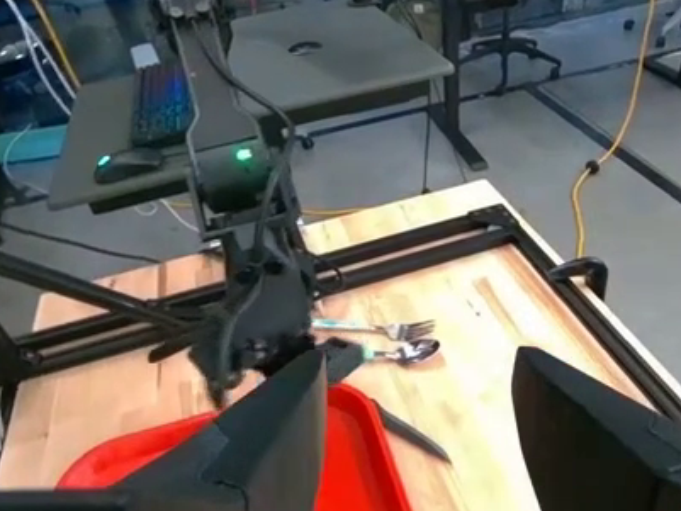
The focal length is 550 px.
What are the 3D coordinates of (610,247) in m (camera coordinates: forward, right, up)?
(2.035, 1.021, 0.032)

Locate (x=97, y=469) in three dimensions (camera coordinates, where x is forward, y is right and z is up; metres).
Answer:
(0.613, -0.268, -0.237)

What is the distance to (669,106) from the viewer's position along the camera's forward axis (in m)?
2.831

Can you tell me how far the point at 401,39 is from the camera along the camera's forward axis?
1184 mm

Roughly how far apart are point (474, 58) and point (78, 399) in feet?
11.011

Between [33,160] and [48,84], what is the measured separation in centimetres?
44.4

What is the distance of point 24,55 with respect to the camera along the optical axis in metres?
3.277

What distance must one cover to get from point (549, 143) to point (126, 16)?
2506mm

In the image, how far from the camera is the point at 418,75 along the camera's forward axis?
3.391ft

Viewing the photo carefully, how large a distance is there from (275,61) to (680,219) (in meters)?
1.757

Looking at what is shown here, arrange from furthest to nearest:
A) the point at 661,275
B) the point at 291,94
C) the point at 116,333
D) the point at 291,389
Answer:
1. the point at 661,275
2. the point at 291,94
3. the point at 116,333
4. the point at 291,389

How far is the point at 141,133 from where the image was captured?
1097 mm

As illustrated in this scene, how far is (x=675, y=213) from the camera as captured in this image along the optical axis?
2.143 m

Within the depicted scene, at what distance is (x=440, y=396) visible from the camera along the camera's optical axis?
2.051 ft

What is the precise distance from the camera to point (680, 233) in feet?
6.694

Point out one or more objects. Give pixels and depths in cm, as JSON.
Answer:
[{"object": "dark knife", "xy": [410, 432], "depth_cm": 58.8}, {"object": "spoon", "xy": [418, 350], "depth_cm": 67.3}]

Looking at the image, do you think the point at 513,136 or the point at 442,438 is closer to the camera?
the point at 442,438

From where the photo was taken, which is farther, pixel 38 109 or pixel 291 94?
pixel 38 109
